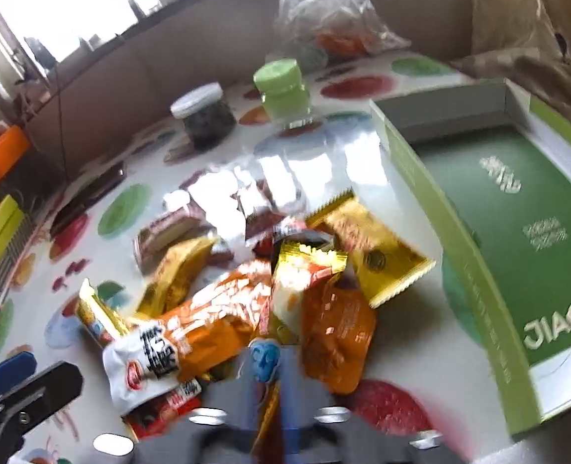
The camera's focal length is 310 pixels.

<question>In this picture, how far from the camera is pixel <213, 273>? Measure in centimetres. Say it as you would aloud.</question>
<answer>twenty centimetres</answer>
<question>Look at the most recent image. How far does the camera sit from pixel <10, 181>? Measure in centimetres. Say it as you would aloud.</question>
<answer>forty-eight centimetres</answer>
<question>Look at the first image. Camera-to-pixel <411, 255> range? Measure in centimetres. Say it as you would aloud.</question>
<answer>fifteen centimetres</answer>
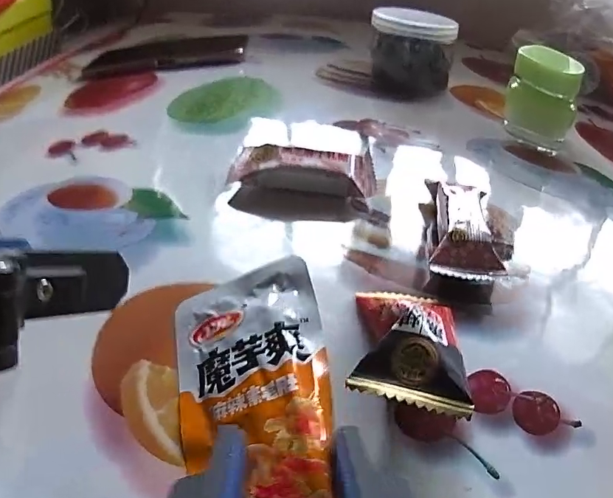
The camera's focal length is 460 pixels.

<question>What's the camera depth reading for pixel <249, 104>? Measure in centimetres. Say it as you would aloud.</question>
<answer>thirty-two centimetres</answer>
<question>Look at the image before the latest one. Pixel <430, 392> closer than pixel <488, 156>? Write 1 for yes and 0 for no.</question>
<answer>1</answer>
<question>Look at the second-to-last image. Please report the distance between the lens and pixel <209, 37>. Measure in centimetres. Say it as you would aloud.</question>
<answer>fifty-one centimetres</answer>
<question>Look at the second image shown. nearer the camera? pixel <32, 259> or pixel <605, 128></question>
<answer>pixel <32, 259></answer>
